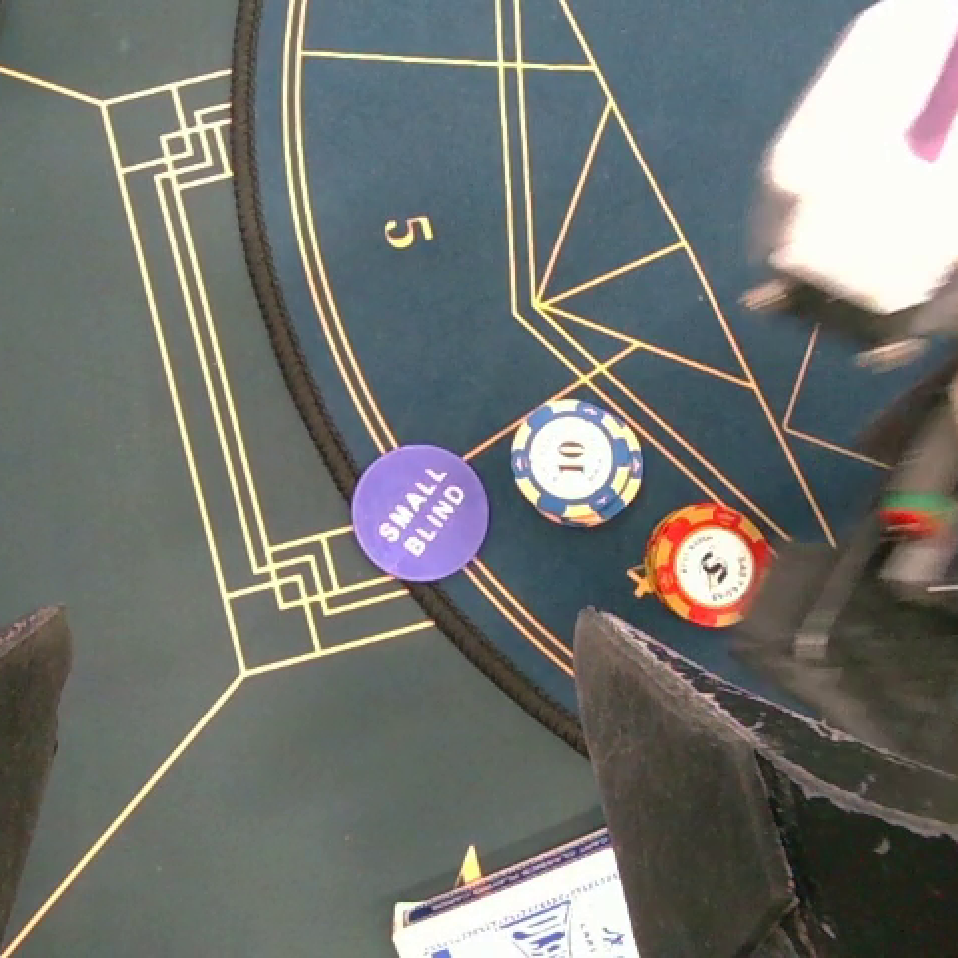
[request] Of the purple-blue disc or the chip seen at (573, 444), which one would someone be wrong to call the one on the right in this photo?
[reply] the purple-blue disc
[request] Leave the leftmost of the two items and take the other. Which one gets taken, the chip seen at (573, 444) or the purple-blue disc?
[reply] the chip
